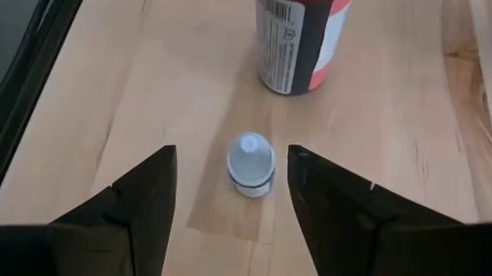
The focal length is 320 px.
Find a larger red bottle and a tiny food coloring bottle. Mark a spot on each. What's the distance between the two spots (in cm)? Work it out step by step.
Larger red bottle: pixel (307, 11), depth ≈ 10.3 cm
Tiny food coloring bottle: pixel (252, 163), depth ≈ 10.8 cm
Difference in the image plane ≈ 5.3 cm
Depth difference = 10.8 − 10.3 = 0.5 cm
Total distance = √(difference in the image plane² + depth difference²) = √(5.3² + 0.5²) = 5.3 cm
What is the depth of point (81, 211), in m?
0.06
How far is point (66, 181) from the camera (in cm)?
15.9
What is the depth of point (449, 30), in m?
0.16
